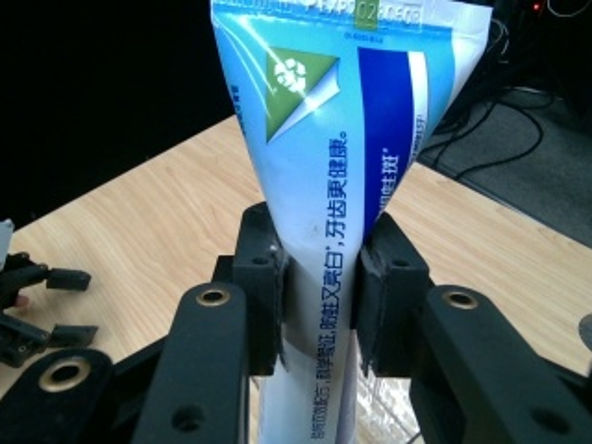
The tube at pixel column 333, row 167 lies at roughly 8 centimetres from the camera.
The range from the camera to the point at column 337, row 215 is 8 centimetres.
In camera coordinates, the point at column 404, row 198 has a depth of 48 centimetres.
